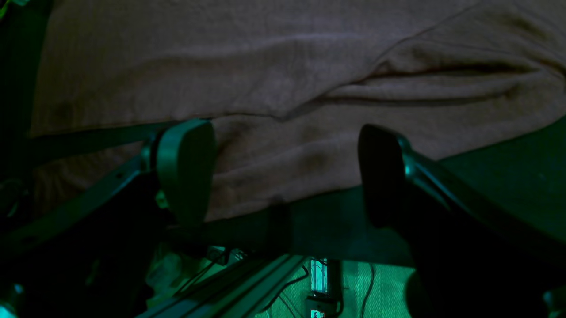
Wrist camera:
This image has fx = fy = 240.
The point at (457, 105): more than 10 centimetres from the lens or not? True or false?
True.
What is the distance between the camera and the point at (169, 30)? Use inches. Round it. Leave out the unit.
11
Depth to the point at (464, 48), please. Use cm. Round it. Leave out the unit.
17
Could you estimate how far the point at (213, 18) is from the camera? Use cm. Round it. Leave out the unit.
26
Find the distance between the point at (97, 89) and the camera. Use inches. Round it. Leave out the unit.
12
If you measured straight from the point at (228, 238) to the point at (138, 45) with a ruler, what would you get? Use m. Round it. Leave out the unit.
0.25
